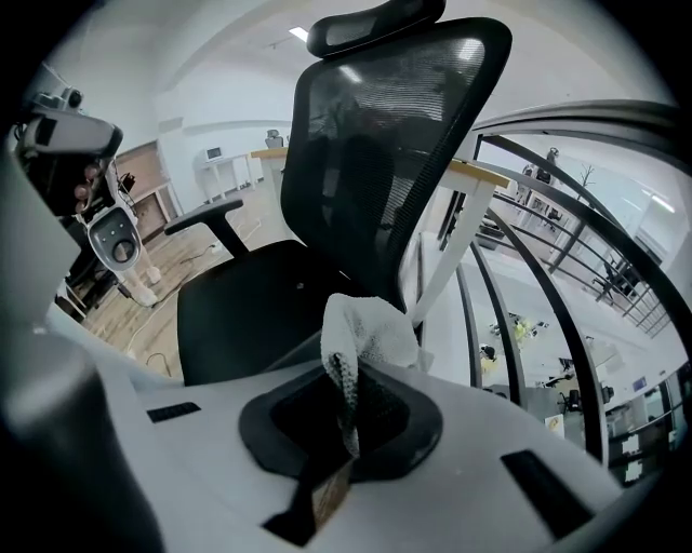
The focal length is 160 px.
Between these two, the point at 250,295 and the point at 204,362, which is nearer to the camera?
the point at 204,362

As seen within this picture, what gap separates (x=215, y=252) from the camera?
1.26 m

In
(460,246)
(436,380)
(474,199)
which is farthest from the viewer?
(460,246)

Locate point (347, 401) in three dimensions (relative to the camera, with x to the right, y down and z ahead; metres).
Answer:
(0.000, 0.076, 0.087)

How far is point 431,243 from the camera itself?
4.215 feet

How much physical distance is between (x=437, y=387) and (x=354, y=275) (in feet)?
1.05

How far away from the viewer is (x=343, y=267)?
393mm

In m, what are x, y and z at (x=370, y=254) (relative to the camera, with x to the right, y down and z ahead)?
(0.043, -0.046, 0.301)

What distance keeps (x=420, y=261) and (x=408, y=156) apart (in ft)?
3.57

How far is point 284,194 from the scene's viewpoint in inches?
17.67

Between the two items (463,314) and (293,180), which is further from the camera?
(463,314)

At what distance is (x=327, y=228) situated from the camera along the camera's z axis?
37.5cm

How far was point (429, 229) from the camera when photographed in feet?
4.79

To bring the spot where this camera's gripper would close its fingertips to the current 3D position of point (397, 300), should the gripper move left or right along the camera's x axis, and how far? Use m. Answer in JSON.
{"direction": "right", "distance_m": 0.104}

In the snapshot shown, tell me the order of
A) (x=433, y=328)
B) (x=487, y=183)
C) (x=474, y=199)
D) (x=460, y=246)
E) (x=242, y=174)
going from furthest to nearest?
1. (x=242, y=174)
2. (x=433, y=328)
3. (x=460, y=246)
4. (x=474, y=199)
5. (x=487, y=183)

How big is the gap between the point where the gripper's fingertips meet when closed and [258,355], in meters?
0.28

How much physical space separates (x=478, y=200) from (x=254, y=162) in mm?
4417

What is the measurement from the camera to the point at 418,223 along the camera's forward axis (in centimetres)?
21.1

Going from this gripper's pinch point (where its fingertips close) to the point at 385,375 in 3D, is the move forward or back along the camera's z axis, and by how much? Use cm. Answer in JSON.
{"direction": "back", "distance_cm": 2.8}

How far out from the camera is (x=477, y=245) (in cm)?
64.4

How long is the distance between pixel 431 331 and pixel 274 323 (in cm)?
65.1

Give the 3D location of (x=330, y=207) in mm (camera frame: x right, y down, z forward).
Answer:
(-37, -156, 340)

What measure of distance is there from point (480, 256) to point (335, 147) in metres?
0.69

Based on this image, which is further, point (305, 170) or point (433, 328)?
point (433, 328)

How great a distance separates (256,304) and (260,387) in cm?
36.4

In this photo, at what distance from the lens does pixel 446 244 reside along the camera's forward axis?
1.16 meters

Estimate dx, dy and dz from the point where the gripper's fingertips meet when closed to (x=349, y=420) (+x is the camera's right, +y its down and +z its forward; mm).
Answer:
(9, 42, -18)
